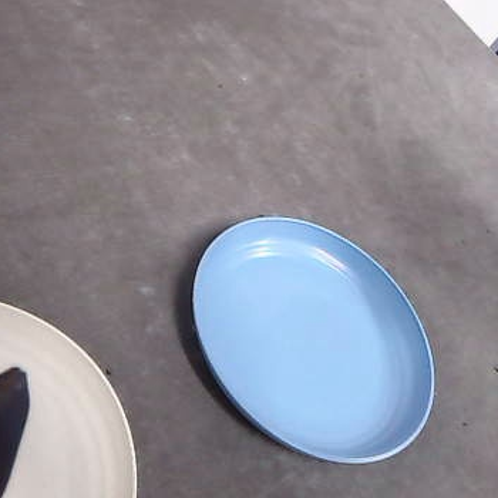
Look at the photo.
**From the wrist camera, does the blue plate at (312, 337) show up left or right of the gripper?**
right

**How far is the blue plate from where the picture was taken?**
approx. 19.1 inches

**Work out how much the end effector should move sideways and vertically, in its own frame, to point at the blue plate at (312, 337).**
right: 1.2 inches and down: 7.0 inches

